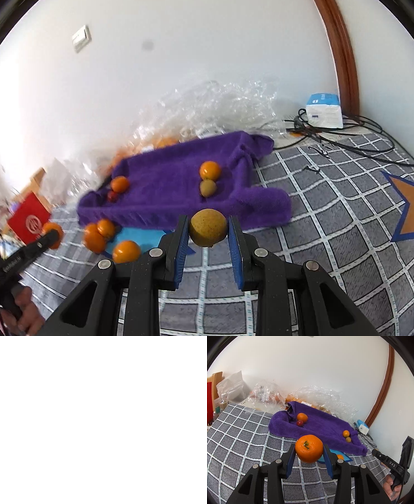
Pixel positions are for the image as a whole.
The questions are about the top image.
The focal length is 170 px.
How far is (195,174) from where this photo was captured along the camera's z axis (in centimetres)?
31.0

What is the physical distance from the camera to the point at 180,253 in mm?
77

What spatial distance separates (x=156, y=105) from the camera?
429mm

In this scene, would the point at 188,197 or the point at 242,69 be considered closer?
the point at 188,197

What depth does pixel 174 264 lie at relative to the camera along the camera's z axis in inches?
2.71

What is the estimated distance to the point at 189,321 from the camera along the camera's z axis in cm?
10.5

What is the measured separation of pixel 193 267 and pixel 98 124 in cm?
61.3

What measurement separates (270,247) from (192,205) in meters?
0.098

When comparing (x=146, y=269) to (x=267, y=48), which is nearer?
(x=146, y=269)

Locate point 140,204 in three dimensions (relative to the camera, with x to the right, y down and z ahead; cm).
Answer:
(-11.8, 6.3, 28.1)

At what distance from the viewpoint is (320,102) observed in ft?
0.997

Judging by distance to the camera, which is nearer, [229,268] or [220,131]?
[229,268]

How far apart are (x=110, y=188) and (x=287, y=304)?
1.288ft

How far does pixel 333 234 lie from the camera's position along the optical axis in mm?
128

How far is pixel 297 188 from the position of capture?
202 mm

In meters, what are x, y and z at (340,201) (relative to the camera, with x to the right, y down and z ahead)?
(0.151, 0.036, 0.147)

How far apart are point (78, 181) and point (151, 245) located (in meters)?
0.381

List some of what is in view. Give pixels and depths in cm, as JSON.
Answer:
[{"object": "smaller yellow-brown fruit", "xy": [209, 227], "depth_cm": 10.3}]
